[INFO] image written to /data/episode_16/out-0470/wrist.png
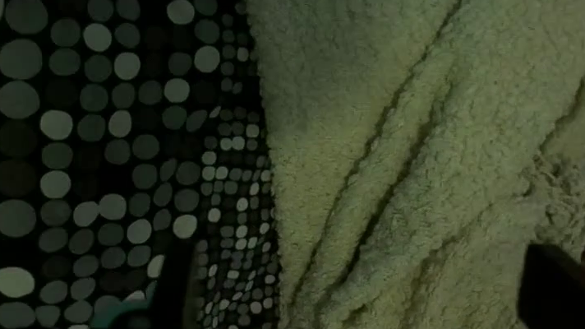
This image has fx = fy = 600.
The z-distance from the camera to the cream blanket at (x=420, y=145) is 22.3 inches.
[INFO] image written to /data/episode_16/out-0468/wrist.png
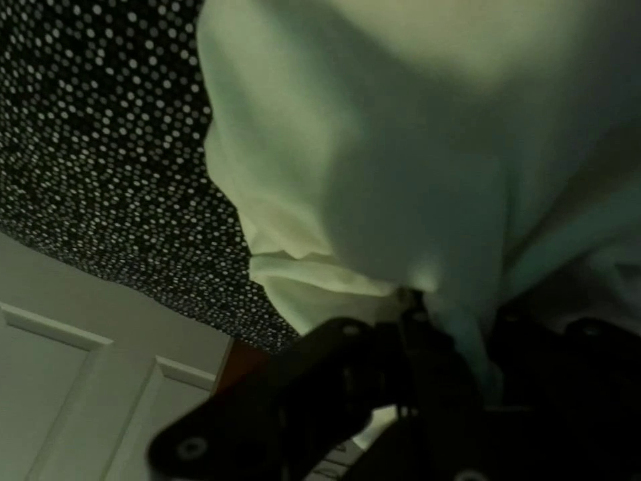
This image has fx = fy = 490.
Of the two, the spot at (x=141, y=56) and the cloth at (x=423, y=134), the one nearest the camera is the cloth at (x=423, y=134).
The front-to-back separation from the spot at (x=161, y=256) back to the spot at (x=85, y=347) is 36.2 inches.
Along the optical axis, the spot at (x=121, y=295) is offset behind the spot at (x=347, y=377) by 51.4 inches.
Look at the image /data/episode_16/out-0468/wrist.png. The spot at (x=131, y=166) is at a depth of 14.0 inches.
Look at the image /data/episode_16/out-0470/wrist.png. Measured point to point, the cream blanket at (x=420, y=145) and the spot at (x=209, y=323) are 10.2 inches apart.
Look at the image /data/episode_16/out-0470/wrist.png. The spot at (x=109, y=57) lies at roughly 17.9 inches from the camera.
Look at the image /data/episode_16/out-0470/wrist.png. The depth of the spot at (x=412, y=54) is 22.9 inches.
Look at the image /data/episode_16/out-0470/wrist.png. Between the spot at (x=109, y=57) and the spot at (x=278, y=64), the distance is 5.6 inches.
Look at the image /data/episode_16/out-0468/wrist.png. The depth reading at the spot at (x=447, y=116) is 5.3 inches.
